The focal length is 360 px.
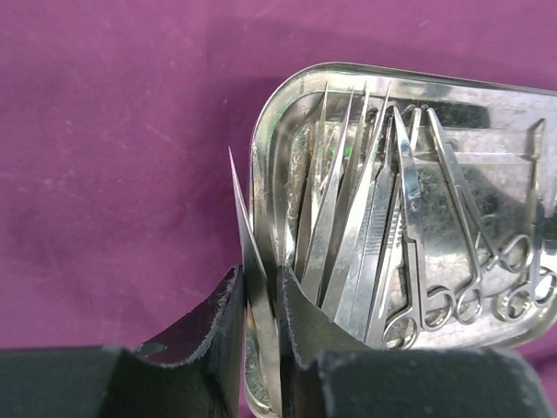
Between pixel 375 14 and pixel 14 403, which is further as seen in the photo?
pixel 375 14

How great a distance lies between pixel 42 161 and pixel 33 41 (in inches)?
2.02

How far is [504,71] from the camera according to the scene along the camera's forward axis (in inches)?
8.62

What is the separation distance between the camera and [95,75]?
16.3cm

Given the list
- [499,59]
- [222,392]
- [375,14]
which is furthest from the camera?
[499,59]

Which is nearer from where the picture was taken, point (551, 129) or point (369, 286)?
point (369, 286)

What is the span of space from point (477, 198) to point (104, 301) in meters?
0.205

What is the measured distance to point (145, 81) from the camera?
6.64 inches

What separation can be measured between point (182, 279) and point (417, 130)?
0.143 meters

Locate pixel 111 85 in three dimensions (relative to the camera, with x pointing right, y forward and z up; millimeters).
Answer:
(-77, 165, 57)

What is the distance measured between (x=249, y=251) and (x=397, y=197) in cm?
7.7

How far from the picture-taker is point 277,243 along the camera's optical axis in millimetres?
153

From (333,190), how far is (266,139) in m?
0.037

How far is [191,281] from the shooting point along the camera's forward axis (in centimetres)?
19.8

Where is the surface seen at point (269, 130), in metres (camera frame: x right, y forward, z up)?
(-0.004, 0.143, 0.031)

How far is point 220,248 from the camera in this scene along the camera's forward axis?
7.81 inches

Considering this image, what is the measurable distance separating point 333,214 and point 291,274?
40mm

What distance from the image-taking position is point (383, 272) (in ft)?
0.577

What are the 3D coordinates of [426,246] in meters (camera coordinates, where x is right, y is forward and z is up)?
(0.076, 0.183, -0.019)

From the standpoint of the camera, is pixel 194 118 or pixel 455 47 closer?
pixel 194 118

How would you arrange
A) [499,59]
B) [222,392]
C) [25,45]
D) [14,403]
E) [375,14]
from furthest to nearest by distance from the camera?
1. [499,59]
2. [375,14]
3. [25,45]
4. [222,392]
5. [14,403]

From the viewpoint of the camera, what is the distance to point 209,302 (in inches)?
4.04

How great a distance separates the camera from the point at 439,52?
0.204m
